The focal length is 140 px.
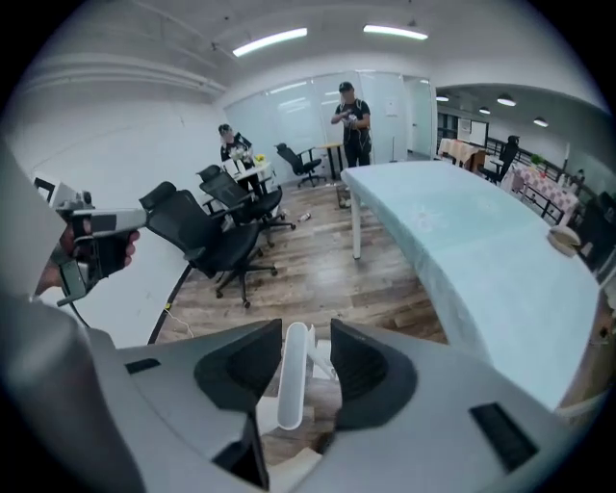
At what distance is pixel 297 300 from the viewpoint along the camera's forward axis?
109.6 cm

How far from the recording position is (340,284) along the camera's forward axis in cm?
110.9

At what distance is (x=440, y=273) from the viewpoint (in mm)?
232

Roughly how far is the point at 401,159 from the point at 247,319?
15.487 feet

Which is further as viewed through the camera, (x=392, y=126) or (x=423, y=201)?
(x=392, y=126)

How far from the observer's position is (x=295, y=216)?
2086 mm

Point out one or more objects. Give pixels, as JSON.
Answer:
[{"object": "handle", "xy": [293, 376]}]

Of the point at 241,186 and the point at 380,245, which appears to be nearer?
the point at 380,245

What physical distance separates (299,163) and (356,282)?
285.2 centimetres

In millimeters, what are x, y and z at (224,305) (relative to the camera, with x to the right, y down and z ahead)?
(-768, 509, 1210)

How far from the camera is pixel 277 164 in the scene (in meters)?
3.34

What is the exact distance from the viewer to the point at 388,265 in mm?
1120

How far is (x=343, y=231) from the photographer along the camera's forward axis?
5.164ft

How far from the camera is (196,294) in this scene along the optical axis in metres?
1.40

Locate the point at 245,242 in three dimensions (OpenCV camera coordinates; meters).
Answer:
(-0.464, -0.069, 1.058)

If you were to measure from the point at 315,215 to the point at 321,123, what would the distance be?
2577 millimetres

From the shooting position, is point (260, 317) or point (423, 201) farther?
point (260, 317)

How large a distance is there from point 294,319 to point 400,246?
0.87 metres
